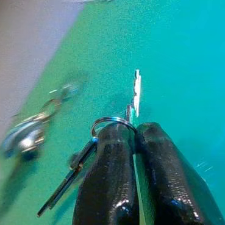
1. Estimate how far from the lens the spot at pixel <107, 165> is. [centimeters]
Around 6.9 cm.
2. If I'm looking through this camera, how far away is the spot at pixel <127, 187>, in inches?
The spot at pixel <127, 187> sits about 2.5 in away.
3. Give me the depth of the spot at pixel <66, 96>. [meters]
I'd estimate 0.277 m.
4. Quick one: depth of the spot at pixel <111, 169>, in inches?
Approximately 2.6 in.
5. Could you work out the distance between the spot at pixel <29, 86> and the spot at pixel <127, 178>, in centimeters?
Best guess: 32.4 cm.
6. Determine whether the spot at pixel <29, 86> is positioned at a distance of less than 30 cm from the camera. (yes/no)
no
